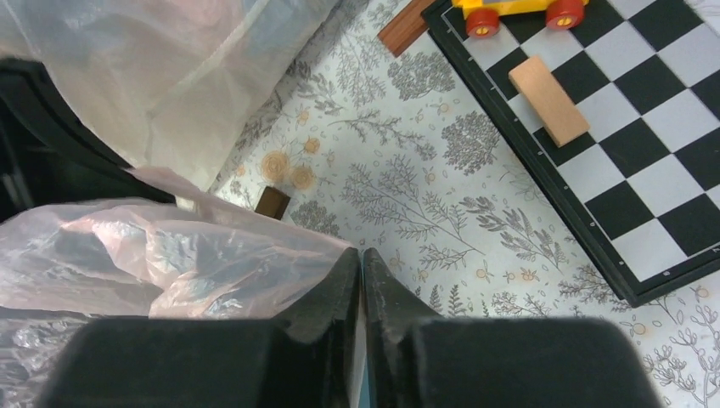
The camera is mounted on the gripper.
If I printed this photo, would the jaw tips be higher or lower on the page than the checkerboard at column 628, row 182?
Lower.

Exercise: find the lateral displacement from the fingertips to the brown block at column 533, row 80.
Right: 14.1 cm.

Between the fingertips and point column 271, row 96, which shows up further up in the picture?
Point column 271, row 96.

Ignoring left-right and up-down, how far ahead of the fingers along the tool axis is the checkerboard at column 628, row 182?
11.7 cm.

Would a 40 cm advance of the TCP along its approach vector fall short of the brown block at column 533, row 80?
No.

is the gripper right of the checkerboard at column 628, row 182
No.

